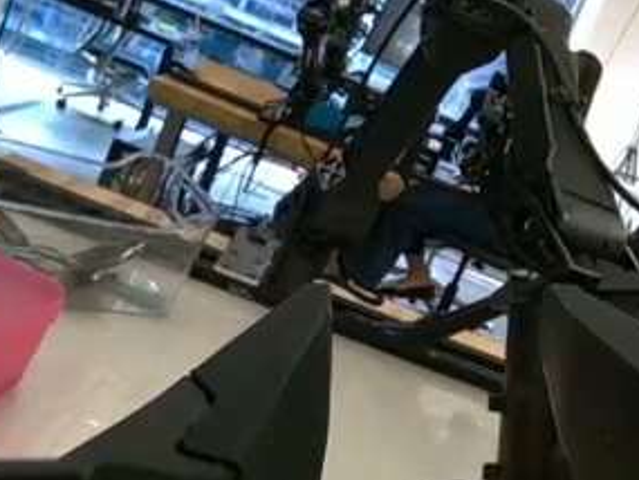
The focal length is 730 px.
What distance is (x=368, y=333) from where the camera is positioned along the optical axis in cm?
79.5

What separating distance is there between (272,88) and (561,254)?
6.728ft

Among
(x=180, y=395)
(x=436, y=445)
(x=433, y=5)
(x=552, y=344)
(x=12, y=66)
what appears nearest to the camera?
(x=180, y=395)

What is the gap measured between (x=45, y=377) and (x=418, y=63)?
39.7 centimetres

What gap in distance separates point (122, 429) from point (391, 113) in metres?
0.644

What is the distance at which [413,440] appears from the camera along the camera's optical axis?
63.3 cm

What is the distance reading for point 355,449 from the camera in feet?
1.908

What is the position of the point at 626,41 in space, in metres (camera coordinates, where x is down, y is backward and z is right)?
(-1.206, -4.223, 1.871)

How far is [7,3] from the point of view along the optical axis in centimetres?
341.4

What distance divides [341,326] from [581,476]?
2.310 ft

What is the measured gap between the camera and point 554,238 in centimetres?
43.7

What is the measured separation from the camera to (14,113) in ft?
11.869

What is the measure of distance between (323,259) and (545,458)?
40.5 centimetres

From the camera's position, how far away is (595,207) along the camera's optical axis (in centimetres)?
46.0

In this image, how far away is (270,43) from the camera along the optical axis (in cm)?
441.9

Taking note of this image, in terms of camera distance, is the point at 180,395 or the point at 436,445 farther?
the point at 436,445

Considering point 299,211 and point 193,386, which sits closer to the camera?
point 193,386

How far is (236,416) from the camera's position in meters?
0.068

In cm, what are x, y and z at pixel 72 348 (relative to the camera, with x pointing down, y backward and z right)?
(8.0, -56.3, -18.3)

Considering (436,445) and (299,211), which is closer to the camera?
(436,445)

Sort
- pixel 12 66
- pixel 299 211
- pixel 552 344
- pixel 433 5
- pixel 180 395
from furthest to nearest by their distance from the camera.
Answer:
pixel 12 66 → pixel 299 211 → pixel 433 5 → pixel 552 344 → pixel 180 395

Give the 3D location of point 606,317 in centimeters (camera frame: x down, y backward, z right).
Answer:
(1.0, -9.0, 3.6)

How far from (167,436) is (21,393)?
18.40 inches
